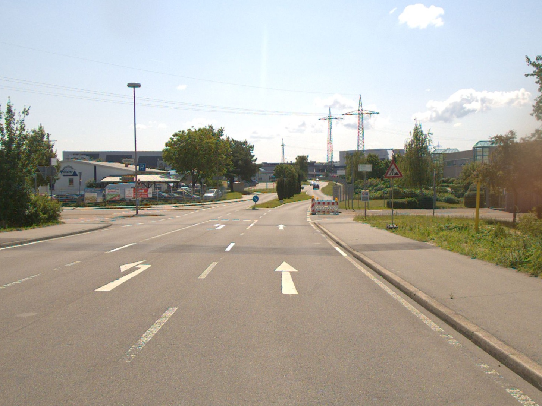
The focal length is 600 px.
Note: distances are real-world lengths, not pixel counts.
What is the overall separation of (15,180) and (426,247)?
18.0 m

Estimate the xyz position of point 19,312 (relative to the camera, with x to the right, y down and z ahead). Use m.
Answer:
(-3.35, 1.40, 8.09)

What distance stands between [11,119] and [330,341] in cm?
2392

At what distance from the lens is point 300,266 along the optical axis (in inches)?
545

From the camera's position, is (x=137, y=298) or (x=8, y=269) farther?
(x=8, y=269)

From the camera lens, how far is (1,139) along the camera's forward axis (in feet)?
86.8

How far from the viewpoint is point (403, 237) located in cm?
2099

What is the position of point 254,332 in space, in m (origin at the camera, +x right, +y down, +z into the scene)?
(-0.19, 1.44, 6.99)

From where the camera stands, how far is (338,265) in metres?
14.1

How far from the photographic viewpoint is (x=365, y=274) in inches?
494

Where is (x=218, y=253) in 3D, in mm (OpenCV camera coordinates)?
(-1445, 1331, 16726)

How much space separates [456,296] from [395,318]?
5.00 feet

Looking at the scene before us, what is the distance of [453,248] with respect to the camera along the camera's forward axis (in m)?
15.9

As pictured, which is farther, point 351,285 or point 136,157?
point 136,157

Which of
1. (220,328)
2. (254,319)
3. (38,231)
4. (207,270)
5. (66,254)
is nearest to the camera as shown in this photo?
(220,328)

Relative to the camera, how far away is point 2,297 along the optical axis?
9.32 metres

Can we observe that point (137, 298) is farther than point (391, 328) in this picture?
Yes

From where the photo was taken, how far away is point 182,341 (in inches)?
254

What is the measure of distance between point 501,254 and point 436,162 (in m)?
51.1

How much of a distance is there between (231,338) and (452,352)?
2.39 metres

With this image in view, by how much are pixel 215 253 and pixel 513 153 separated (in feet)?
89.4

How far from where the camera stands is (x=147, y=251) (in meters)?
17.1

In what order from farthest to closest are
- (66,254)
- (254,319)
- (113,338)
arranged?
(66,254), (254,319), (113,338)
